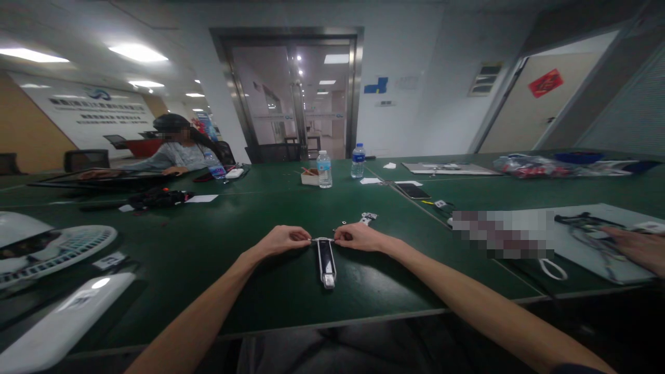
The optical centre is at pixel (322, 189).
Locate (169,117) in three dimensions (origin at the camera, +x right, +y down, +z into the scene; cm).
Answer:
(-111.3, -69.4, 120.0)

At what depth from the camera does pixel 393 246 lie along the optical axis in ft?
1.065

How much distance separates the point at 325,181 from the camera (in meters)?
0.765

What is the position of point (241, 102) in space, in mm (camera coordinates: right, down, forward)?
(-1217, -1735, 2481)

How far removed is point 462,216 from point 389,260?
30.5cm

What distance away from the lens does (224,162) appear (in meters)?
1.681

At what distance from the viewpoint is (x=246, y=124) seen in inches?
104.98

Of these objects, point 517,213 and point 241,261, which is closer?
point 241,261

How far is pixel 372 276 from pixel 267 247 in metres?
0.221

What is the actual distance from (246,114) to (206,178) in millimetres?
2293

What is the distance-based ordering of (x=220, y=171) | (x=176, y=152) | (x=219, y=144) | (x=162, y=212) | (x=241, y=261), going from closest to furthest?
(x=241, y=261)
(x=162, y=212)
(x=220, y=171)
(x=176, y=152)
(x=219, y=144)

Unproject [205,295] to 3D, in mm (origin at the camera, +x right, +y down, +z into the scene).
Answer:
(-178, 214, 252)

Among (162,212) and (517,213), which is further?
(162,212)

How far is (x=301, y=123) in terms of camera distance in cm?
268.9

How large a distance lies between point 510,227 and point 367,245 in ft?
1.175

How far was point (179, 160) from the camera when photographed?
1414mm

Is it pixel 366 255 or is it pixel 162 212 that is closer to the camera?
pixel 366 255

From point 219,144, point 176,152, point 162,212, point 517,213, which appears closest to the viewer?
point 517,213

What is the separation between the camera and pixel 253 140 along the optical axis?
106.11 inches

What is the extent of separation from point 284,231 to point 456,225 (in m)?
0.466

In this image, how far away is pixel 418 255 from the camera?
0.992ft

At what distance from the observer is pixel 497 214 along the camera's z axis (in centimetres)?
41.2

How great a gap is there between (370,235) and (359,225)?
3.7 cm
